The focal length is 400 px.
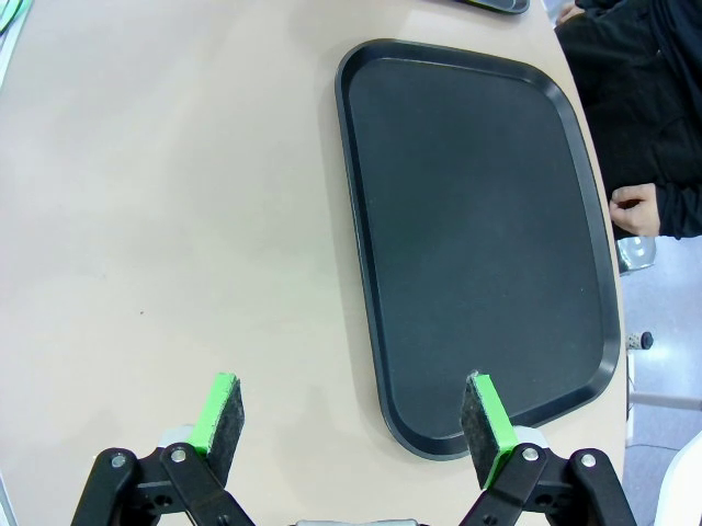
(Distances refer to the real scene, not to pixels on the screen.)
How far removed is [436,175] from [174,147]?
20.4 cm

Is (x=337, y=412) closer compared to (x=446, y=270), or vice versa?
(x=337, y=412)

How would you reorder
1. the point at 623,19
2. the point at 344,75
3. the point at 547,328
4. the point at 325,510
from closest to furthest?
the point at 325,510 → the point at 344,75 → the point at 547,328 → the point at 623,19

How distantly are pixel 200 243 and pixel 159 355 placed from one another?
8.1 centimetres

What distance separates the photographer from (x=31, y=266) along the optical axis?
0.716 ft

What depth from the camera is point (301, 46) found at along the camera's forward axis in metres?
0.29

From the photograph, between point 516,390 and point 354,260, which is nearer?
point 354,260

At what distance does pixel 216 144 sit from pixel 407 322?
19.2 centimetres

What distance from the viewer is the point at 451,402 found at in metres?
0.29

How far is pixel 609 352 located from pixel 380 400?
25.6 cm

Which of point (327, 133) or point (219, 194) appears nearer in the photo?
point (219, 194)

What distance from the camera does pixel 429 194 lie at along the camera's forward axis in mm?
305

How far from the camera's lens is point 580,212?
0.35 m

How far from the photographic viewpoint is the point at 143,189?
0.816 feet

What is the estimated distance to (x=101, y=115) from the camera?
9.59 inches

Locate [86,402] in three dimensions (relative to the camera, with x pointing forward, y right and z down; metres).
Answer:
(0.220, -0.185, 0.090)

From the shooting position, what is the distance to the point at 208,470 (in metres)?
0.08

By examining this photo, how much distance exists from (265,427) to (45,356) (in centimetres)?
16.9

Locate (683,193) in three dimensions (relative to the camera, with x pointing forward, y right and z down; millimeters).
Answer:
(392, 450, -108)

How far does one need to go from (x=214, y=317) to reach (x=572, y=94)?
44.2cm

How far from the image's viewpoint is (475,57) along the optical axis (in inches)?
13.02

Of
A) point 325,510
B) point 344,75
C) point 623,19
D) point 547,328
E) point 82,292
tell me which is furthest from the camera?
point 623,19

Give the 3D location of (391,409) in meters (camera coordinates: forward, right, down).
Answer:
(0.268, 0.027, 0.097)
